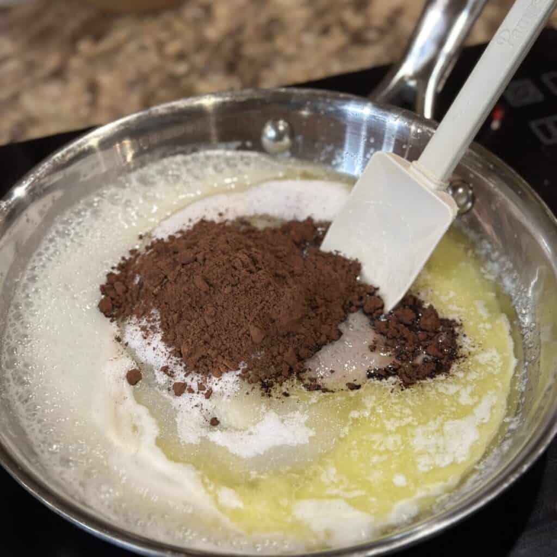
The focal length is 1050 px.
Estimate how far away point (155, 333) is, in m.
0.386
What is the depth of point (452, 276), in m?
0.415
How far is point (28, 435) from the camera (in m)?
0.364
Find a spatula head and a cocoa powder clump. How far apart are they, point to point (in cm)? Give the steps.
Spatula head: pixel (391, 224), depth ≈ 39.7 cm
Cocoa powder clump: pixel (265, 304), depth ≈ 37.1 cm
Offset across the image ≈ 5.6 cm
Depth offset = 39.7 - 37.1 = 2.6 cm
Straight-line distance = √(offset across the image² + depth offset²) = √(5.6² + 2.6²) = 6.2 cm
